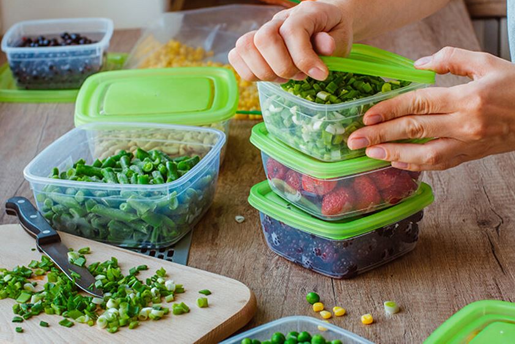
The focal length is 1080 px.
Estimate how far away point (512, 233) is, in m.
0.977
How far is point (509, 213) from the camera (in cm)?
101.0
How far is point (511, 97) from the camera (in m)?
0.877
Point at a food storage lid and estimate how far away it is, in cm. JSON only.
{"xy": [342, 226], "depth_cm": 89.5}
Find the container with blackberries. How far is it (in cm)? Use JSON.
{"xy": [335, 208], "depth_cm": 90.0}
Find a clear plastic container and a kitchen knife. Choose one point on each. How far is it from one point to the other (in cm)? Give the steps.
Clear plastic container: at (127, 200), depth ≈ 95.3 cm
Kitchen knife: at (49, 242), depth ≈ 94.6 cm
Difference across the image ≈ 7.6 cm
Depth difference = 95.3 − 94.6 = 0.7 cm
Distance = √(difference across the image² + depth difference²) = √(7.6² + 0.7²) = 7.6 cm
